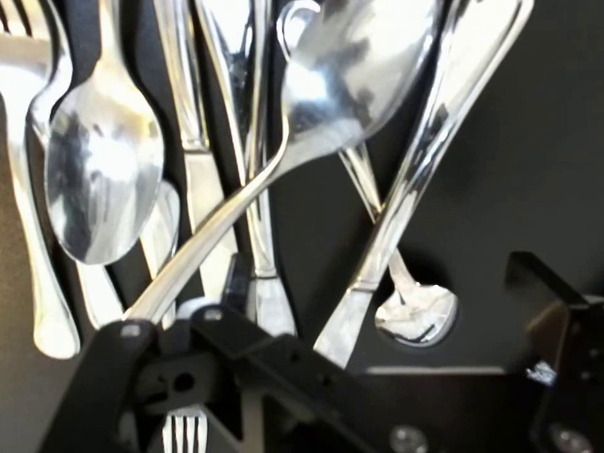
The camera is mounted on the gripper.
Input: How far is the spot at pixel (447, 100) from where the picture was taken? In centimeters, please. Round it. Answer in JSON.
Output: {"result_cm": 16}
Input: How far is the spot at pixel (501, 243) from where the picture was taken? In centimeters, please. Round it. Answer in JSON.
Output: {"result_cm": 19}
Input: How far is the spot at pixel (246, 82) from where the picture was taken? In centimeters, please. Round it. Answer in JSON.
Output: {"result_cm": 15}
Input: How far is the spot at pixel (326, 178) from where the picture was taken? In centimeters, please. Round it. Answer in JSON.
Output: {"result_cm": 18}
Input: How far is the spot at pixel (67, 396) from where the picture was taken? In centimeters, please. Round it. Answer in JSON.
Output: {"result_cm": 9}
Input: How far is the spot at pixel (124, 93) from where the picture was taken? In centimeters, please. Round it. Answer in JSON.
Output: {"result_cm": 15}
